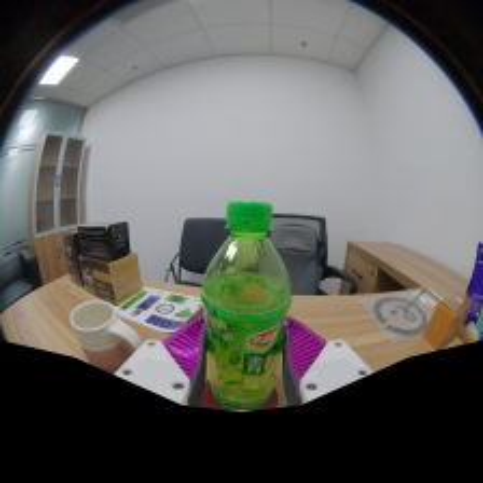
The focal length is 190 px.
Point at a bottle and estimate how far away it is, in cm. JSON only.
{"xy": [246, 287], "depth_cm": 9.2}
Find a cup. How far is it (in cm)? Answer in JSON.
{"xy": [106, 341], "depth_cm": 14.1}
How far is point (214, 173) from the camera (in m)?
1.502
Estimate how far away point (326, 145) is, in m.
1.323
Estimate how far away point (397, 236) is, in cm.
100.0
